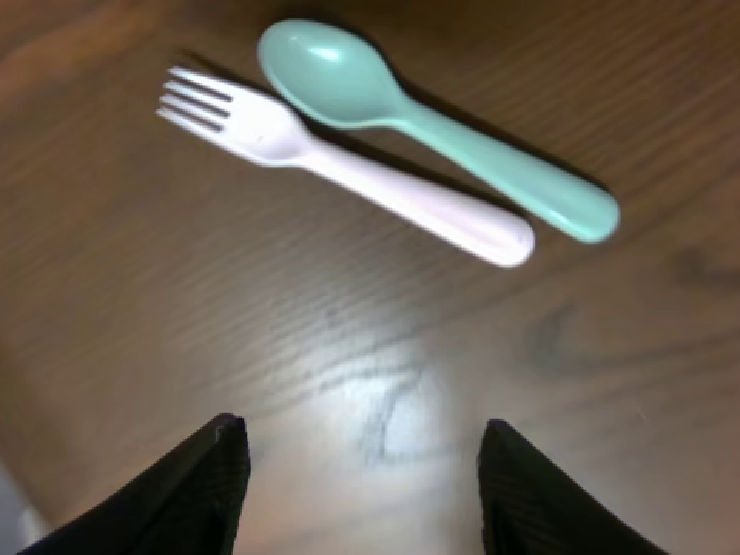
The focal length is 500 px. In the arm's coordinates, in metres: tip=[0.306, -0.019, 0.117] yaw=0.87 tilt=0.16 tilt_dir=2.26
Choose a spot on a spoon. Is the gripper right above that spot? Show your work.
Spoon: pixel (326, 68)
Spot straight below the gripper: (350, 274)
Gap right in the image ≈ -0.010 m
Gap up in the image ≈ 0.085 m
Image right, in the arm's axes = (cos(yaw), sin(yaw)) = (cos(0.87), sin(0.87)) = (0.645, 0.764)
Image up, in the arm's axes = (-sin(yaw), cos(yaw)) = (-0.764, 0.645)
Move = gap right × image right + gap up × image up = -0.010 × (0.645, 0.764) + 0.085 × (-0.764, 0.645) = (-0.071, 0.047) m
Goal = tip + move = (0.306, -0.019) + (-0.071, 0.047) = (0.235, 0.028) m
Length of the move = √((-0.071)² + 0.047²) = 0.085 m
Lined up (within 0.02 m)? 0.085 ≥ 0.02, so no
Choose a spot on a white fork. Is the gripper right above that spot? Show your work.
White fork: pixel (230, 114)
Spot straight below the gripper: (350, 274)
Gap right in the image ≈ -0.048 m
Gap up in the image ≈ 0.068 m
Image right, in the arm's axes = (cos(yaw), sin(yaw)) = (cos(0.87), sin(0.87)) = (0.645, 0.764)
Image up, in the arm's axes = (-sin(yaw), cos(yaw)) = (-0.764, 0.645)
Move = gap right × image right + gap up × image up = -0.048 × (0.645, 0.764) + 0.068 × (-0.764, 0.645) = (-0.083, 0.007) m
Goal = tip + move = (0.306, -0.019) + (-0.083, 0.007) = (0.223, -0.012) m
Length of the move = √((-0.083)² + 0.007²) = 0.083 m
Lined up (within 0.02 m)? 0.083 ≥ 0.02, so no
